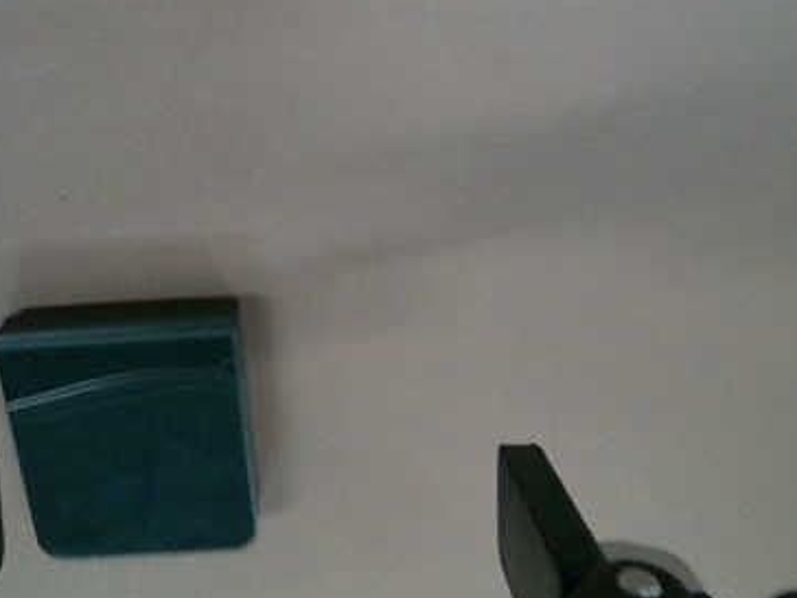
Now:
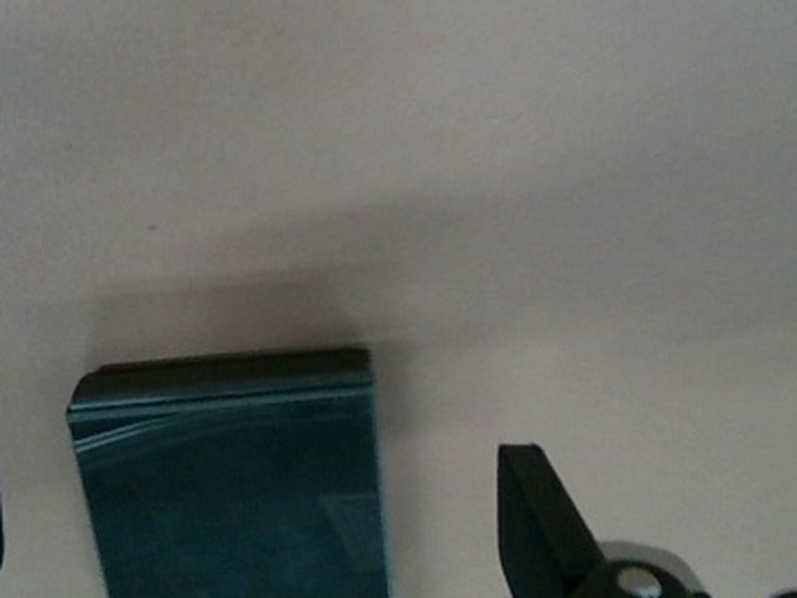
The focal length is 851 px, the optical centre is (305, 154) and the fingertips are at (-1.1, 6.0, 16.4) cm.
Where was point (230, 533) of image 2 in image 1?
[124, 443]
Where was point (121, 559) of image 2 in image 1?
[35, 462]
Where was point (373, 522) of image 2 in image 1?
[236, 434]
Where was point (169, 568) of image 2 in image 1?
[74, 471]
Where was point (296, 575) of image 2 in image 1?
[175, 475]
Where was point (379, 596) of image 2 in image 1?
[242, 495]
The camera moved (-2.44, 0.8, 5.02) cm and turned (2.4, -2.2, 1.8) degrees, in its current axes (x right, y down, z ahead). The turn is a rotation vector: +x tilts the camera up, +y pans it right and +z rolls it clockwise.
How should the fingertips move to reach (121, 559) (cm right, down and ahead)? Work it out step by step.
Match in image 1: (35, 462)
Lens distortion: small
With the camera's turn undone = (35, 462) rotated by (-2.4, 2.2, -1.8) degrees = (77, 507)
Parallax in y = 507 − 559 = -52 px
Pixels from centre = 507 − 154 = 353 px
Depth = (focal length × move down − pixels from centre × move ahead) ÷ parallax = (851 × 0.8 − 353 × 5.02) ÷ (-52) = (680.8 − 1772.06) ÷ (-52) = -1091.26 ÷ (-52) = 21.0 cm
Right of the camera = (x − centre x) × depth ÷ focal length = (121 − 305) × 21.0 ÷ 851 = -4.5 cm
Down from the camera = (y − centre y) × depth ÷ focal length = (559 − 154) × 21.0 ÷ 851 = 10.0 cm
From the fingertips = (right, down, depth) − fingertips = (-4.5, 10.0, 21.0) − (-1.1, 6.0, 16.4) = (-3.4, 4.0, 4.6) cm
Between the fingers? no
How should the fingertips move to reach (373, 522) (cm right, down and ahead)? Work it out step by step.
Match in image 1: (236, 434)
Lens distortion: small
With the camera's turn undone = (236, 434) rotated by (-2.4, 2.2, -1.8) degrees = (278, 475)
Parallax in x = 278 − 373 = -95 px
Pixels from centre = 278 − 305 = -27 px
Depth = (focal length × move right − pixels from centre × move ahead) ÷ parallax = (851 × (-2.44) − (-27) × 5.02) ÷ (-95) = (-2076.44 − (-135.54)) ÷ (-95) = -1940.9 ÷ (-95) = 20.4 cm
Right of the camera = (x − centre x) × depth ÷ focal length = (373 − 305) × 20.4 ÷ 851 = 1.6 cm
Down from the camera = (y − centre y) × depth ÷ focal length = (522 − 154) × 20.4 ÷ 851 = 8.8 cm
From the fingertips = (right, down, depth) − fingertips = (1.6, 8.8, 20.4) − (-1.1, 6.0, 16.4) = (2.7, 2.8, 4.0) cm
Between the fingers? no
